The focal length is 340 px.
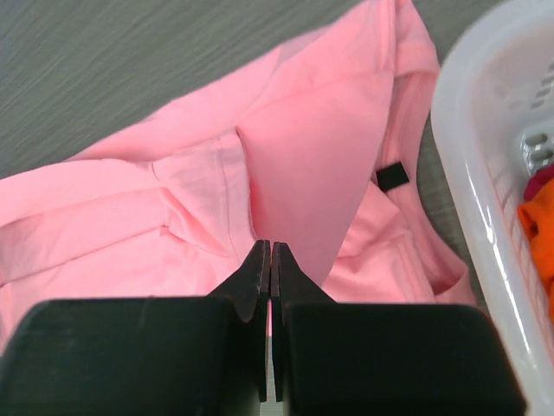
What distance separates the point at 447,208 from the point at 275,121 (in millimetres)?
139

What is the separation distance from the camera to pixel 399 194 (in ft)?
0.76

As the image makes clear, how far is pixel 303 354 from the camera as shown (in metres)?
0.03

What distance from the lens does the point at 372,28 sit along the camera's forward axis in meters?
0.23

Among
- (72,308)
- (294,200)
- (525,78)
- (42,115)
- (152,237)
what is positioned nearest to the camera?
(72,308)

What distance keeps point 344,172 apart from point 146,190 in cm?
19.8

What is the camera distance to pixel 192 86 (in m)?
0.30

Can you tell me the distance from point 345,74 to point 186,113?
0.15 metres

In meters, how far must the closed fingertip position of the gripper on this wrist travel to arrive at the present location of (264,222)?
0.13

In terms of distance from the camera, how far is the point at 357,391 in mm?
30

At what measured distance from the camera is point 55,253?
0.41 meters

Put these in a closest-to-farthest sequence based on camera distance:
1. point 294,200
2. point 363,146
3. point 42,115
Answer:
1. point 363,146
2. point 294,200
3. point 42,115

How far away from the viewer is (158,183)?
1.026 ft

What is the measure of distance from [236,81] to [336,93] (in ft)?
0.29

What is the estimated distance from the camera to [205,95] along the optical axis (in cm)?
29.4

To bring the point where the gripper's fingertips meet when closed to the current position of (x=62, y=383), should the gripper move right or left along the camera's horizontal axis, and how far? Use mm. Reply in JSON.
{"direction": "left", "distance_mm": 16}

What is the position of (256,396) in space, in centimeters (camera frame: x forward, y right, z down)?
(7.7, -0.5, 4.3)

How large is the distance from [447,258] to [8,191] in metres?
0.45

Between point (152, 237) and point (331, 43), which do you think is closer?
point (331, 43)

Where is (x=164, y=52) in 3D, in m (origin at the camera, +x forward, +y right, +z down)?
(0.308, -0.104, -0.142)

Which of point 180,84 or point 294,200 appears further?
point 180,84

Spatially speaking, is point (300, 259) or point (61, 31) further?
point (61, 31)

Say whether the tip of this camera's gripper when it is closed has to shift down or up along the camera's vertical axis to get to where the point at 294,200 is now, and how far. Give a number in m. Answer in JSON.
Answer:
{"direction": "up", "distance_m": 0.023}

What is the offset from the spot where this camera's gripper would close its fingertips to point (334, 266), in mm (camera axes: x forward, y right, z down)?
(101, 44, 26)

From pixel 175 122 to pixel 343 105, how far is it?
15.8 cm

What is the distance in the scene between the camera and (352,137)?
0.783ft

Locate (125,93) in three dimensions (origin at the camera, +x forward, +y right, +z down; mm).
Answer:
(335, -153, -114)
